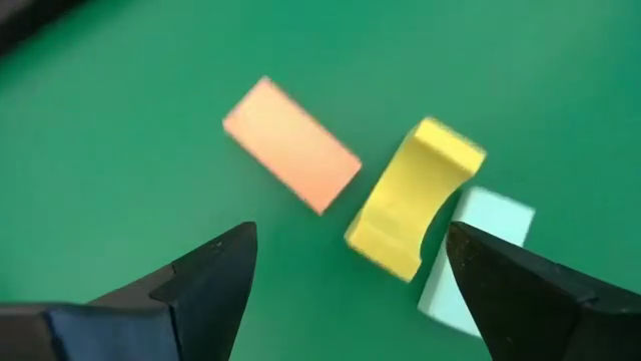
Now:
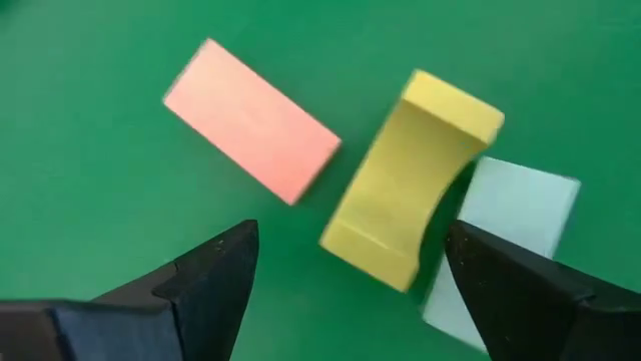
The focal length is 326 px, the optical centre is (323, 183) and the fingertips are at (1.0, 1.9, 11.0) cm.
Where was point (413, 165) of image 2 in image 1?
[420, 186]
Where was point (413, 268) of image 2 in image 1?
[416, 263]
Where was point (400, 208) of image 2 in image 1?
[408, 218]
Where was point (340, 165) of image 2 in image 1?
[359, 185]
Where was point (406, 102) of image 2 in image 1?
[415, 138]
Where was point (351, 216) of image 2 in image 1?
[370, 220]
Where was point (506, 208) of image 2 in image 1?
[486, 223]
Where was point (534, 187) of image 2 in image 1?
[507, 208]
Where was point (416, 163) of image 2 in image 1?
[422, 185]
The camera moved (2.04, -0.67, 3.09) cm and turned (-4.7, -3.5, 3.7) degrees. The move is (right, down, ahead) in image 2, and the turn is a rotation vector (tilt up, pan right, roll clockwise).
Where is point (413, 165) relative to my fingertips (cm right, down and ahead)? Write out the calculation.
In image 1: (420, 186)
Lens distortion: small
Corrected for the turn = (420, 186) rotated by (4.7, 3.5, -3.7) degrees = (442, 152)
Shift in x = 442 - 413 = 29 px
Pixels from centre = 442 - 323 = 119 px
Depth = (focal length * move right - pixels from centre * move ahead) / shift = (326 * 2.04 - 119 * 3.09) / 29 = (665.04 - 367.71) / 29 = 297.33 / 29 = 10.3 cm
Right of the camera = (x - centre x) * depth / focal length = (413 - 323) * 10.3 / 326 = 2.8 cm
Down from the camera = (y - centre y) * depth / focal length = (165 - 183) * 10.3 / 326 = -0.6 cm
Offset = (right, down, depth) - fingertips = (2.8, -0.6, 10.3) - (1.0, 1.9, 11.0) = (1.8, -2.5, -0.7) cm
Would the fingertips close on that exact spot? no
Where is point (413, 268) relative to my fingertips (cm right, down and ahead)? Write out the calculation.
In image 1: (416, 263)
Lens distortion: small
Corrected for the turn = (416, 263) rotated by (4.7, 3.5, -3.7) degrees = (440, 230)
Shift in y = 230 - 268 = -38 px
Pixels from centre = 230 - 183 = 47 px
Depth = (focal length * move down - pixels from centre * move ahead) / shift = (326 * (-0.67) - 47 * 3.09) / (-38) = (-218.42 - 145.23) / (-38) = -363.65 / (-38) = 9.6 cm
Right of the camera = (x - centre x) * depth / focal length = (413 - 323) * 9.6 / 326 = 2.7 cm
Down from the camera = (y - centre y) * depth / focal length = (268 - 183) * 9.6 / 326 = 2.5 cm
Offset = (right, down, depth) - fingertips = (2.7, 2.5, 9.6) - (1.0, 1.9, 11.0) = (1.7, 0.6, -1.4) cm
Would the fingertips close on that exact spot? yes
